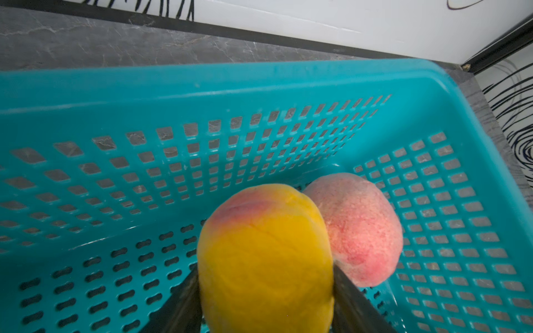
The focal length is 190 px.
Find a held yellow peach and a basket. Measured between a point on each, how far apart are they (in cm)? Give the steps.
Held yellow peach: at (265, 244), depth ≈ 7.4 cm
Basket: at (259, 77), depth ≈ 8.2 cm
Gap in the image plane ≈ 6.6 cm
Depth gap = 8.2 − 7.4 = 0.8 cm
Distance = √(gap in the image plane² + depth gap²) = √(6.6² + 0.8²) = 6.6 cm
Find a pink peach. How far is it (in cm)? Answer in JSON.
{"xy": [366, 231], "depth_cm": 11.8}
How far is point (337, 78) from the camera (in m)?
0.10
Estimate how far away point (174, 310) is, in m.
0.07
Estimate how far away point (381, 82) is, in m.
0.12
